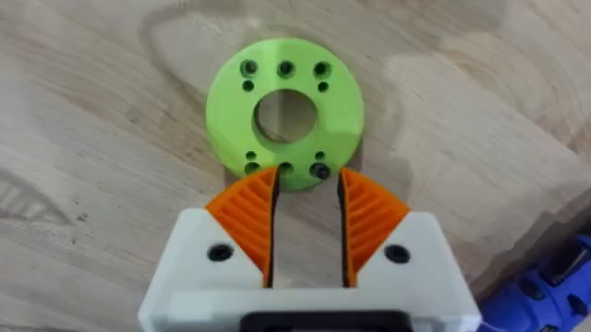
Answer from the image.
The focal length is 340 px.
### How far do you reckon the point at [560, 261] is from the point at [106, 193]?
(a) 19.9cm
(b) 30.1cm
(b) 30.1cm

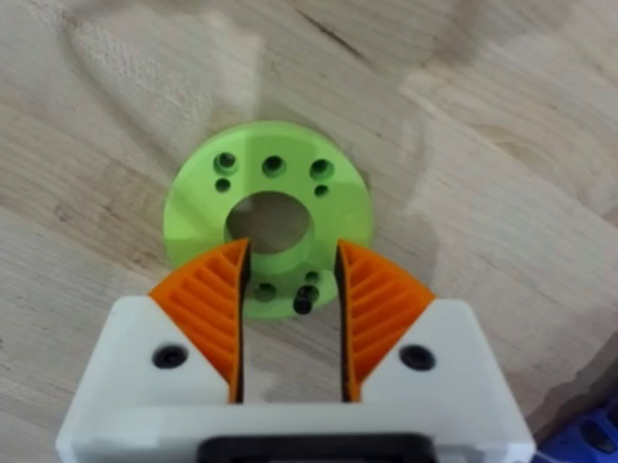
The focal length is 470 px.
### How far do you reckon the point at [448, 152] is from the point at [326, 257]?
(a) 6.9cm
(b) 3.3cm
(a) 6.9cm

